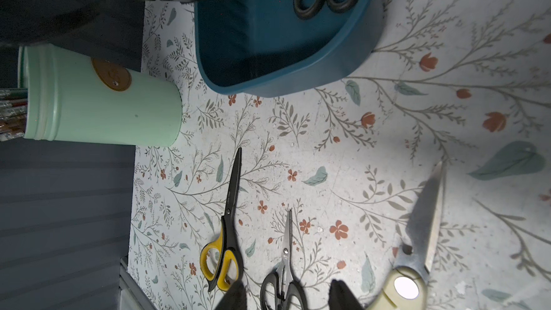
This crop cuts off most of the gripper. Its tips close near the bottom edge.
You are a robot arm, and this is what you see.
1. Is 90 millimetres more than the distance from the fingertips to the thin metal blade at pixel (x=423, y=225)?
Nope.
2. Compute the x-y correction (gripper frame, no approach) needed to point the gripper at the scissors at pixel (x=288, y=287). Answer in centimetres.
Shift 0.4 centimetres left and 11.3 centimetres down.
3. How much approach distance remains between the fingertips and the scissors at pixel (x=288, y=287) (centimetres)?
Roughly 8.5 centimetres ahead of the tips.
